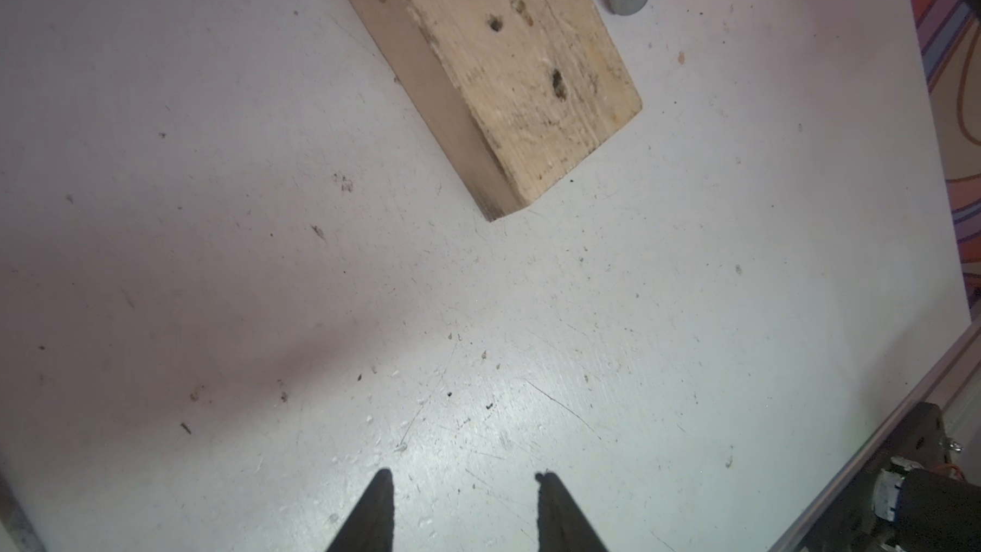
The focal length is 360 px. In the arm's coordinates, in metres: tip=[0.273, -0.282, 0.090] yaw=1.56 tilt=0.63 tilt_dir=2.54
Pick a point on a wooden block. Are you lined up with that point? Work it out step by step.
Wooden block: pixel (494, 43)
Where the gripper would land if it went straight down: (399, 411)
Offset right in the image: about 0.028 m
Offset up in the image: about 0.141 m
Image right, in the arm's axes = (cos(yaw), sin(yaw)) = (cos(1.56), sin(1.56)) = (0.011, 1.000)
Image up, in the arm's axes = (-sin(yaw), cos(yaw)) = (-1.000, 0.011)
Move = offset right * image right + offset up * image up = 0.028 * (0.011, 1.000) + 0.141 * (-1.000, 0.011) = (-0.141, 0.030) m
Target = tip + move = (0.273, -0.282) + (-0.141, 0.030) = (0.132, -0.252) m
Distance to move = sqrt((-0.141)^2 + 0.030^2) = 0.144 m
Lined up (within 0.02 m)? 0.144 >= 0.02, so no
